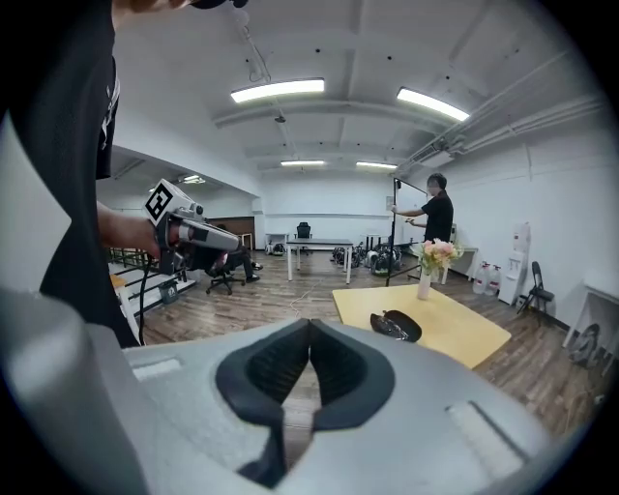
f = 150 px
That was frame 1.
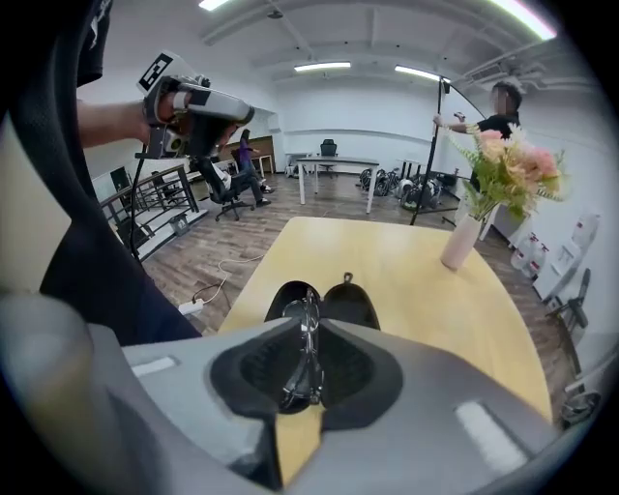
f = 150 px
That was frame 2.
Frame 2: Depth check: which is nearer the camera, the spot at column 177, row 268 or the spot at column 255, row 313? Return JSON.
{"result": "spot at column 255, row 313"}
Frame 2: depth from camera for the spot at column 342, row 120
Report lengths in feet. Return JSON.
{"result_ft": 11.8}
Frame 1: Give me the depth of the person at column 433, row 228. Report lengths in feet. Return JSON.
{"result_ft": 4.3}
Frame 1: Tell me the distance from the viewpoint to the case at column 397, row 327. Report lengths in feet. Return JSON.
{"result_ft": 1.4}
